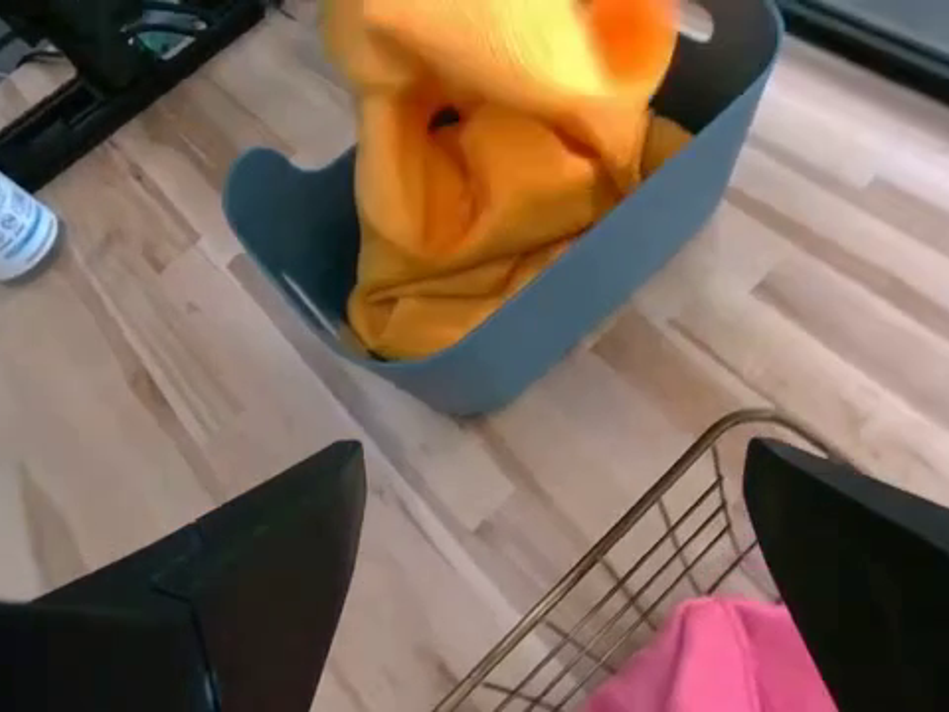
what's the in-plane offset to the pink towel at (724, 663) from the tool tip's line
A rough figure will do.
8 cm to the right and 17 cm down

Is the fingertip distance to the orange towel at (515, 137) shorter than 13 cm? True or false?
False

how far do I still have to push forward to be even with the pink towel at (724, 663)
A rough figure will do.
~12 cm

